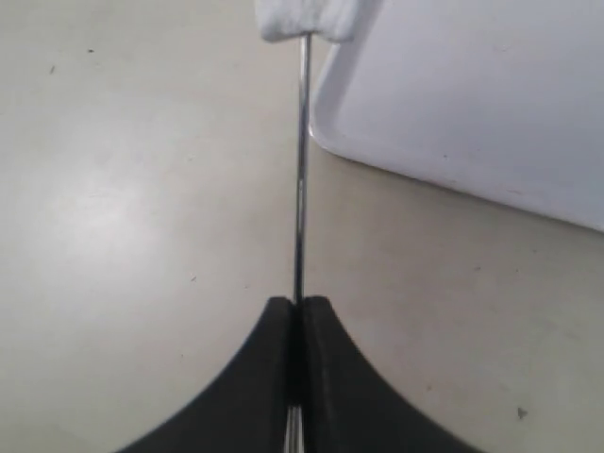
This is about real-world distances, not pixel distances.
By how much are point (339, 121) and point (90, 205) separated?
0.205 metres

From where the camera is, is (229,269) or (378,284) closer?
(378,284)

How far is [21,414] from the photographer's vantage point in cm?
32.6

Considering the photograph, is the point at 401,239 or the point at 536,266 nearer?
the point at 536,266

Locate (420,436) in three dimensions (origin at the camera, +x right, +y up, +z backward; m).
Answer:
(0.016, -0.030, -0.062)

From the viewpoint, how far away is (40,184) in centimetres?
39.1

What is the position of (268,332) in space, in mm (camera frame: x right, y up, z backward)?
(-7, -26, -95)

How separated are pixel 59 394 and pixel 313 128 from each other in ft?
0.822

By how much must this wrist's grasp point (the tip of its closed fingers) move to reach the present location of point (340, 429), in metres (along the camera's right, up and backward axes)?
(0.006, 0.002, 0.057)

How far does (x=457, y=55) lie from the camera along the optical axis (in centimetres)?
30.4

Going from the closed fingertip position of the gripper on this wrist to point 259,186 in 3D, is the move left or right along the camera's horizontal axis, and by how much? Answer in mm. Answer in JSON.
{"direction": "left", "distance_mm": 28}

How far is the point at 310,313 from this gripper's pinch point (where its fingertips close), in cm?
1.8

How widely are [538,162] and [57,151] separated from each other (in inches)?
14.40

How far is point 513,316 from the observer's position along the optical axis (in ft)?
0.815

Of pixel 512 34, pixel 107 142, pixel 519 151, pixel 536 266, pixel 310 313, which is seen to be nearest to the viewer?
pixel 310 313

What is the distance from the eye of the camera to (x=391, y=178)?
0.968 ft

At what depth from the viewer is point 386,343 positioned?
26.5 cm

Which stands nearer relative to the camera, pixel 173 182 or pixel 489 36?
pixel 489 36

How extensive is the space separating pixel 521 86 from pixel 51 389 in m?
0.367

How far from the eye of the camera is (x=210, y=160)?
344mm

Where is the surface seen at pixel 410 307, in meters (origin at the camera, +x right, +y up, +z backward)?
(0.063, -0.057, -0.267)

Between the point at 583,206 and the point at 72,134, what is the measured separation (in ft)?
1.247

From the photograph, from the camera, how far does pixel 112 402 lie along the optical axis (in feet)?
1.005

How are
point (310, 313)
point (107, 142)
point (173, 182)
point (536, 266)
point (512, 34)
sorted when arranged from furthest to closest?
point (107, 142)
point (173, 182)
point (512, 34)
point (536, 266)
point (310, 313)

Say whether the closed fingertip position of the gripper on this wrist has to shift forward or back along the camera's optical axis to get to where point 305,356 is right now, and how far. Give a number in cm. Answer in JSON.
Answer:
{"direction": "back", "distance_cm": 2.3}

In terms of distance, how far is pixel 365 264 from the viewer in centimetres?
28.3

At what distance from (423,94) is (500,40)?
58mm
